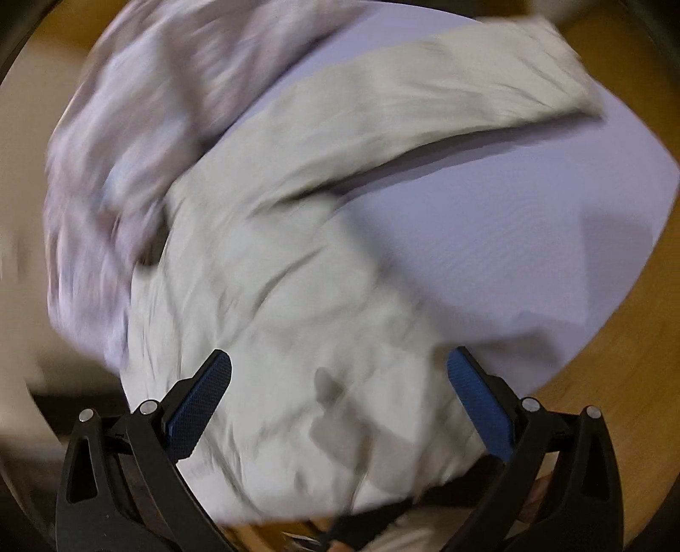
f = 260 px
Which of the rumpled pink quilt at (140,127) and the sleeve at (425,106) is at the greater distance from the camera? The rumpled pink quilt
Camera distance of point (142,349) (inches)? Around 17 inches
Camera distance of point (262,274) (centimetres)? Around 25 centimetres
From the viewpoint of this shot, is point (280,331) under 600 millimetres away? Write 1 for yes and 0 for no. 1
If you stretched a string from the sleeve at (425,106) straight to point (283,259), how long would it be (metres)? Around 0.19 metres
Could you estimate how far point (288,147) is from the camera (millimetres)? Around 254 millimetres
